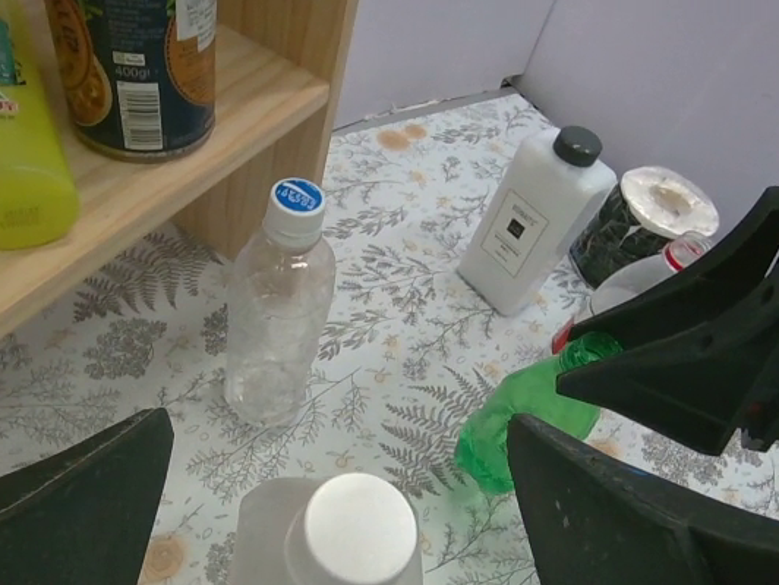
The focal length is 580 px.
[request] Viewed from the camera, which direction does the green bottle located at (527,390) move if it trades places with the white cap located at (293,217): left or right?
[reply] left
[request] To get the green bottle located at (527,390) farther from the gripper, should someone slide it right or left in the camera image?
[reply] right
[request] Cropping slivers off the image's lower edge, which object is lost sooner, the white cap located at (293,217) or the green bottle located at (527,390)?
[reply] the green bottle
